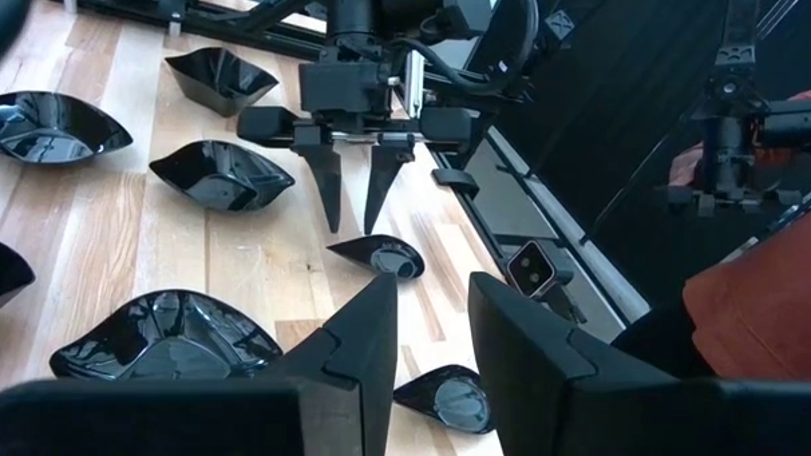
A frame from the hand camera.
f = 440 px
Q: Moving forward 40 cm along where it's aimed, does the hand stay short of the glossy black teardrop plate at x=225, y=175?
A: no
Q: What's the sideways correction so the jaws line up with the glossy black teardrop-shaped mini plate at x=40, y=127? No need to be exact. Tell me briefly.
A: Looks like 28 cm left.
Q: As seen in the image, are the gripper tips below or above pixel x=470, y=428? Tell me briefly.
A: The gripper tips appear above pixel x=470, y=428 in the image.
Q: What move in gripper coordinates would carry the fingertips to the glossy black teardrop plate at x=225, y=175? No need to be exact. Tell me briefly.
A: Go 15 cm left, 3 cm down and 25 cm forward.
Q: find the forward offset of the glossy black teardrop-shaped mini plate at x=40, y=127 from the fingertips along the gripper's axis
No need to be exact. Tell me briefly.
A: Still 24 cm.
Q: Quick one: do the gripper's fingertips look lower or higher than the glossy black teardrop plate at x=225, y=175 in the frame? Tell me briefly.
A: In the frame, the gripper's fingertips appear lower than the glossy black teardrop plate at x=225, y=175.
